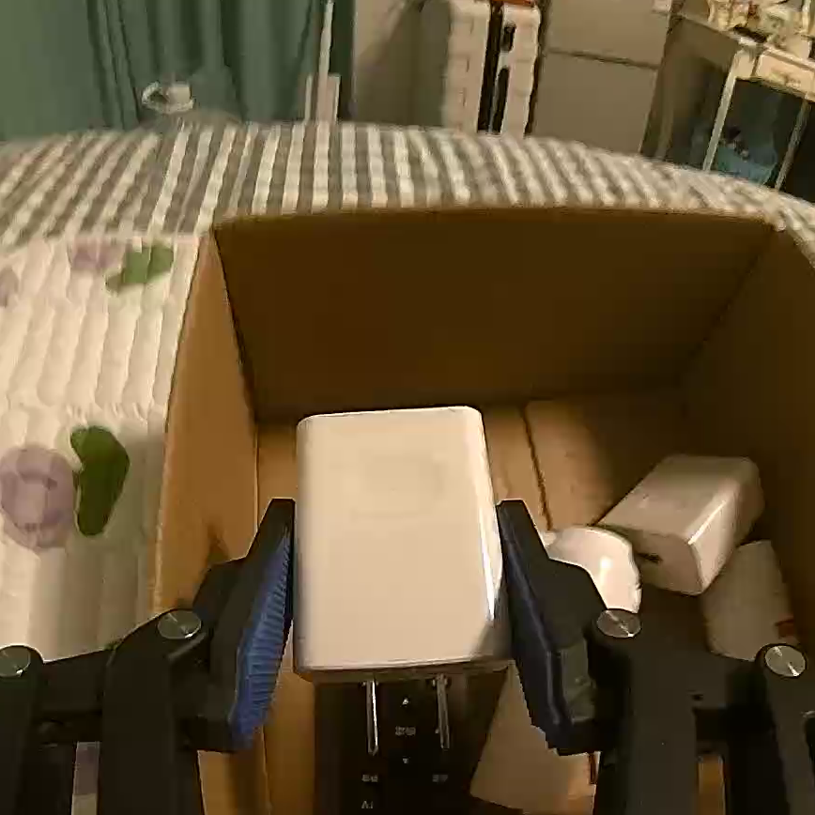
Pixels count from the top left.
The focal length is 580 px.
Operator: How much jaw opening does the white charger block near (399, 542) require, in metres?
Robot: 0.036 metres
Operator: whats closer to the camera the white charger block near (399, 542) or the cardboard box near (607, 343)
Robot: The white charger block
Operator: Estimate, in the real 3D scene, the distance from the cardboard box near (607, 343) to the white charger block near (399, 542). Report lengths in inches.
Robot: 6.6 inches
